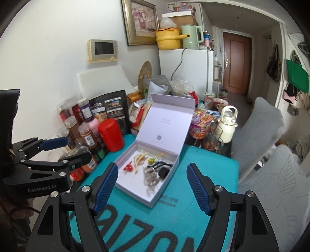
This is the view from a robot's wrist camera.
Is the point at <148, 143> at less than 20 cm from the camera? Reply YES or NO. NO
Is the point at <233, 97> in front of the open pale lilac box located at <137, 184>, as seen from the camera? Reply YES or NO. NO
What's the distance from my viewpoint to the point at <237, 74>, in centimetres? 264.6 cm from the camera.
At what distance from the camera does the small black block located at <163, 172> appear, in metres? The small black block located at <163, 172> sits about 0.428 m away.
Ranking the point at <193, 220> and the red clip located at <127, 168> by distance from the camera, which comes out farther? The red clip located at <127, 168> is the more distant one.
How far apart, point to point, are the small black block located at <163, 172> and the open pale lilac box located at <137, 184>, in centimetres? Roughly 11.4 cm in a straight line.
